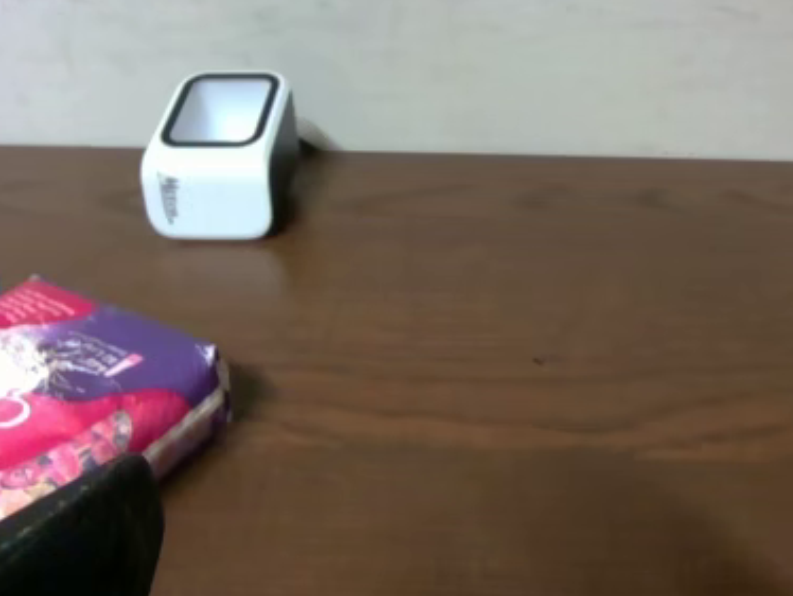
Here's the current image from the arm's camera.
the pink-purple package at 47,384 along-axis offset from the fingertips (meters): 0.149
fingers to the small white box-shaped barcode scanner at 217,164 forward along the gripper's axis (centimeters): 37.0
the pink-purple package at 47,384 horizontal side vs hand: left
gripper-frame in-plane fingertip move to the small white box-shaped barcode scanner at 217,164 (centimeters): 18.6 to the left, then 6.2 down
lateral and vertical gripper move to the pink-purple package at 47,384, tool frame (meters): 0.174 to the left, then 0.084 down
